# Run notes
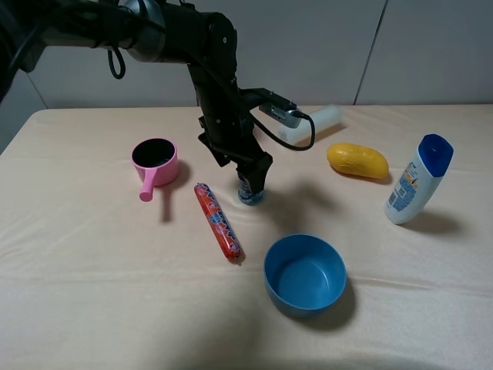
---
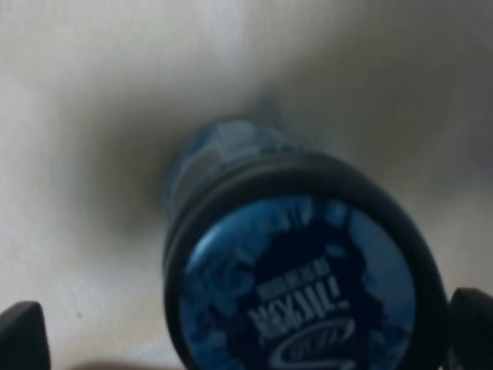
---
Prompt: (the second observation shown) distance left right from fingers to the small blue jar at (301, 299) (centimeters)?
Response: right 0.9 centimetres

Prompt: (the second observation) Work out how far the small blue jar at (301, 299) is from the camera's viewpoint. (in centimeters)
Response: approx. 8.7 centimetres

